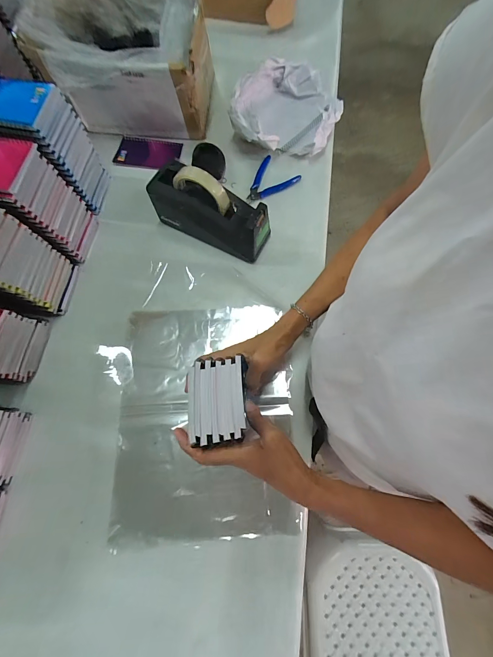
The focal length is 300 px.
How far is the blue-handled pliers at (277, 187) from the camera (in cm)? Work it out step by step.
Edge pixels: (248, 198), (301, 176)
Actual span parallel to the image plane ≈ 11.9 cm
Span in the image = √((301 - 248)² + (198 - 176)²) = 57 px
Distance from the camera = focal length · actual span / span in the image = 300 · 11.9 / 57 = 62.6 cm
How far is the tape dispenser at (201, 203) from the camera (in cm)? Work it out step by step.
Edge pixels: (172, 163), (254, 263)
Actual span parallel to the image plane ≈ 22.0 cm
Span in the image = √((254 - 172)² + (263 - 163)²) = 129 px
Distance from the camera = focal length · actual span / span in the image = 300 · 22.0 / 129 = 51.2 cm
